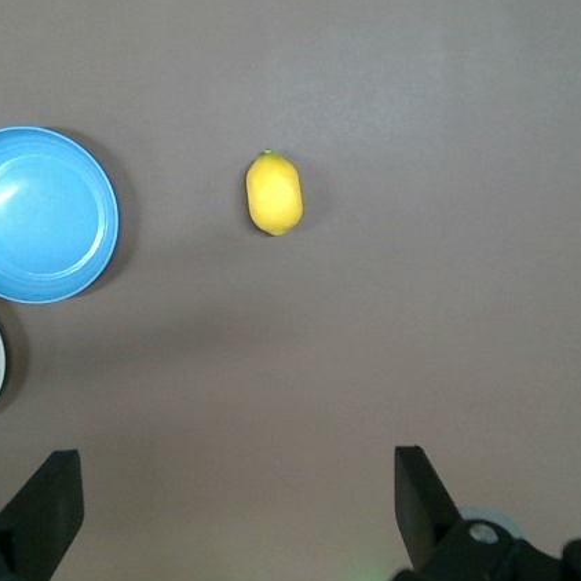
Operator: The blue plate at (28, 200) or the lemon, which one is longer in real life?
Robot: The blue plate.
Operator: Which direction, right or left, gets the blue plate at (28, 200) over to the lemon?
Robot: Right.
